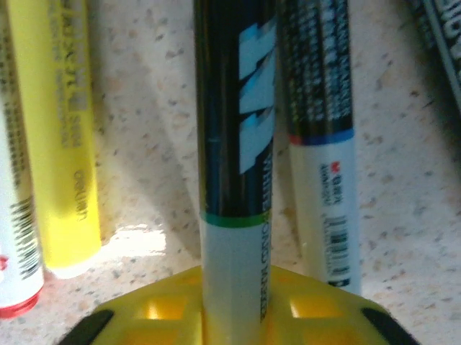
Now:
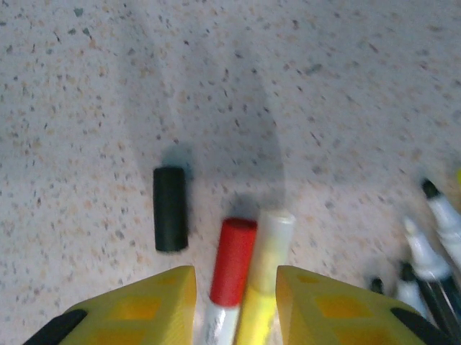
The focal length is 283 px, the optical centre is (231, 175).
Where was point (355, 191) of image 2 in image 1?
out of view
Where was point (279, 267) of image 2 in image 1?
on the gripper
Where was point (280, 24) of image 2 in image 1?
out of view
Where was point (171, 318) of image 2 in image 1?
on the gripper
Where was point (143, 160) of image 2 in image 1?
out of view
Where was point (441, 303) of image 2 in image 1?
out of view
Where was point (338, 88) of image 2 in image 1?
out of view
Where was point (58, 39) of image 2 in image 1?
out of view
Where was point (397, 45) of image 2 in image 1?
out of view
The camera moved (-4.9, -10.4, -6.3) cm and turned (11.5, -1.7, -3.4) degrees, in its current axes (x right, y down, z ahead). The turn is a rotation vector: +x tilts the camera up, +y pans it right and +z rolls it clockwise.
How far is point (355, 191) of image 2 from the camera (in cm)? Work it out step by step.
In image 1: out of view, so can't triangulate
Depth by eye ~ 12.8 cm
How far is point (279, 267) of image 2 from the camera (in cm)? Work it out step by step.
In image 1: it moves with the camera, so can't triangulate
Depth by eye ~ 8.8 cm
